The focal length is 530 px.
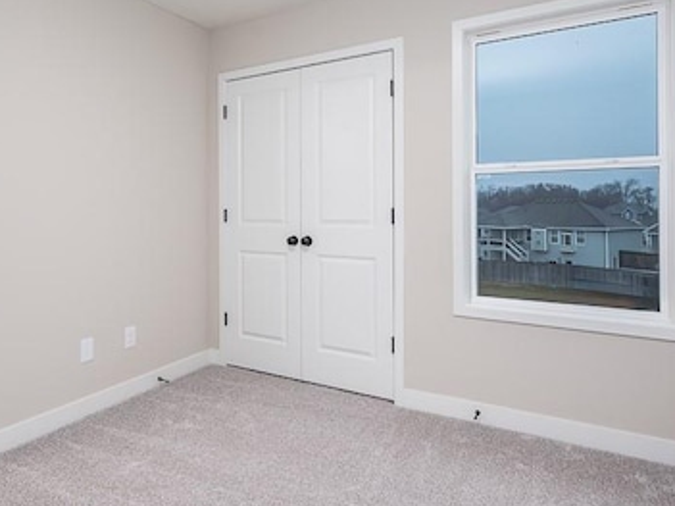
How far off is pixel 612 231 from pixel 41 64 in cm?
312

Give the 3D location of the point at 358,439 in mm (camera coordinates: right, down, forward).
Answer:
(85, 957, 2876)

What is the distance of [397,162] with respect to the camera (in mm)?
3285

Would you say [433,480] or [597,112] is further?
[597,112]

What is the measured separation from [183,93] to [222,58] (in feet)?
1.43

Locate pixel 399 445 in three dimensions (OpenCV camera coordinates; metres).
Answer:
(0.28, 0.96, 2.84)

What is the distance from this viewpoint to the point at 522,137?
311cm

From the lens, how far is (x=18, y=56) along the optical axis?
2406mm

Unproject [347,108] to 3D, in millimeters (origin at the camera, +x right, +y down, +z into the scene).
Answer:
(47, -943, 3434)

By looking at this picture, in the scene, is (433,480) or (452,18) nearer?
(433,480)

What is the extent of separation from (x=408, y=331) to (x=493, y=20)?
1825 mm

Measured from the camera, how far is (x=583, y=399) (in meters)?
2.95

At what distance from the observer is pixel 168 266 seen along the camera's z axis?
359 cm

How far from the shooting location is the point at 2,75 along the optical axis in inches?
92.0

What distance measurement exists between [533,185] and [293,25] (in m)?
1.86

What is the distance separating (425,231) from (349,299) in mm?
684

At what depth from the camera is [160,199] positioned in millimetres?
3478

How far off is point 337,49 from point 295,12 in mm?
450

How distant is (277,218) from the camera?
374 cm

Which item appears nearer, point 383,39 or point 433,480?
point 433,480

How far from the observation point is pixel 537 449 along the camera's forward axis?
9.46 ft
